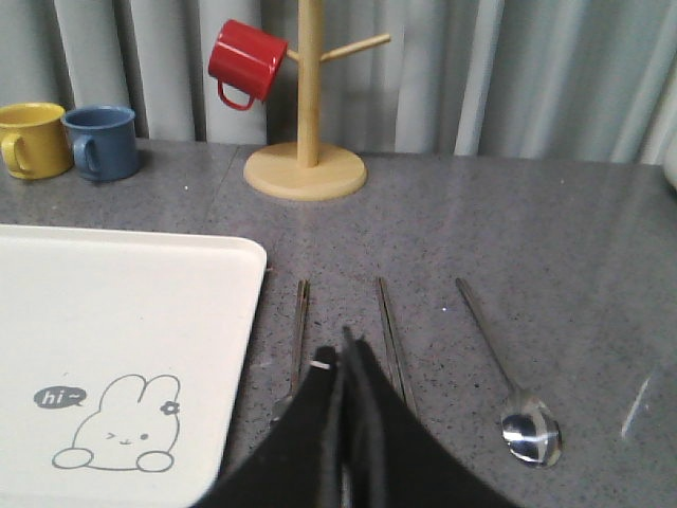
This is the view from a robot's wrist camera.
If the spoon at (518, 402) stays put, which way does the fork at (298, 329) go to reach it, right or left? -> right
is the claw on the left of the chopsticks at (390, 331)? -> yep
